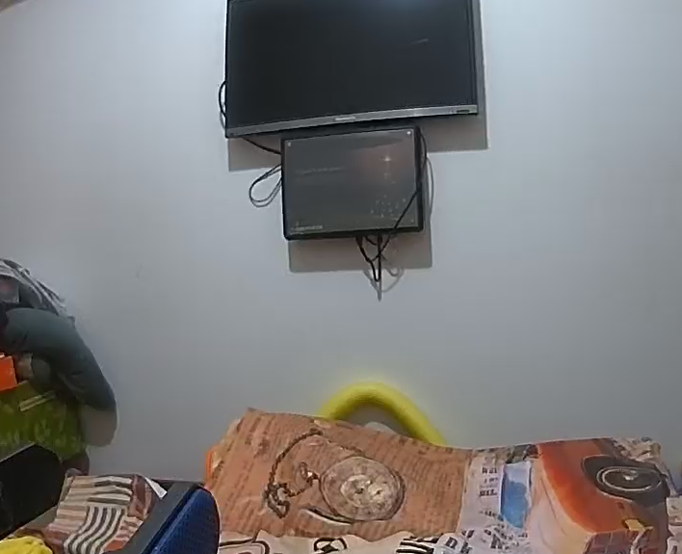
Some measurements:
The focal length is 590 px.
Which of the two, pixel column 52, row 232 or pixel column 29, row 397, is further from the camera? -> Pixel column 52, row 232
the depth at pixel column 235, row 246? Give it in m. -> 1.78 m
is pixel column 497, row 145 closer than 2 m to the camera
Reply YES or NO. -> YES
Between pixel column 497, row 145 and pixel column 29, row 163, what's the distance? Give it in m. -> 1.63 m
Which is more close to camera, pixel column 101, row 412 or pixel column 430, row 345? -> Pixel column 430, row 345
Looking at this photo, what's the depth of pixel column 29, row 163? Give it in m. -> 1.95 m
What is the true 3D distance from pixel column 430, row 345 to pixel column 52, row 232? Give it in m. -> 1.36 m
